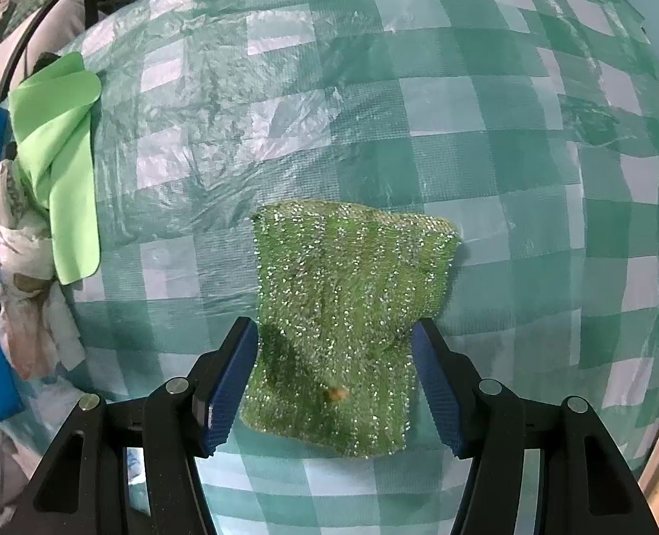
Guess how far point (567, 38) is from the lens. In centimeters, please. 10.7
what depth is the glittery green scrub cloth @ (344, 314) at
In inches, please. 5.0
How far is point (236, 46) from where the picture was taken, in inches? 5.2
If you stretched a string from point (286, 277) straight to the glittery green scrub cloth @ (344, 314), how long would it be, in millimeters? 28
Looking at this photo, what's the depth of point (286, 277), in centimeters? 13.0
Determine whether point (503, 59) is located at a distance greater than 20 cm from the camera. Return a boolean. false
